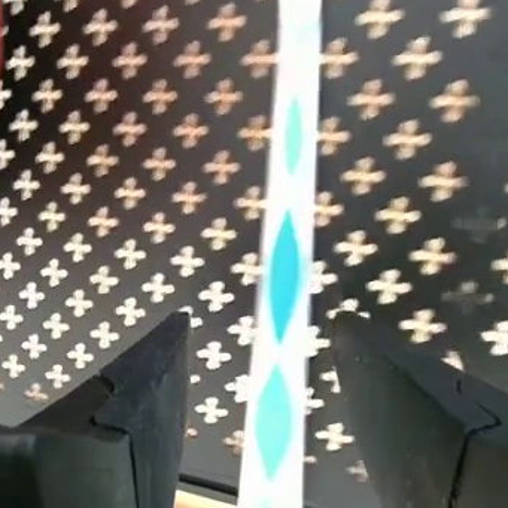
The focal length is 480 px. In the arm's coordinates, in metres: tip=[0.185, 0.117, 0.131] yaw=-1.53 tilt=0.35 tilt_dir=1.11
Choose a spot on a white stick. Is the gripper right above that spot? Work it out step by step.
White stick: pixel (274, 374)
Where the gripper would land: (262, 325)
Error right in the image ≈ 0.004 m
Error up in the image ≈ -0.011 m
Image right, in the arm's axes = (cos(yaw), sin(yaw)) = (cos(-1.53), sin(-1.53)) = (0.041, -0.999)
Image up, in the arm's axes = (-sin(yaw), cos(yaw)) = (0.999, 0.041)
Move = error right * image right + error up * image up = 0.004 * (0.041, -0.999) + (-0.011) * (0.999, 0.041) = (-0.011, -0.004) m
New position = tip + move = (0.185, 0.117) + (-0.011, -0.004) = (0.174, 0.113) m
Length of the move = sqrt((-0.011)^2 + (-0.004)^2) = 0.012 m
Lined up (within 0.02 m)? 0.012 < 0.02, so yes
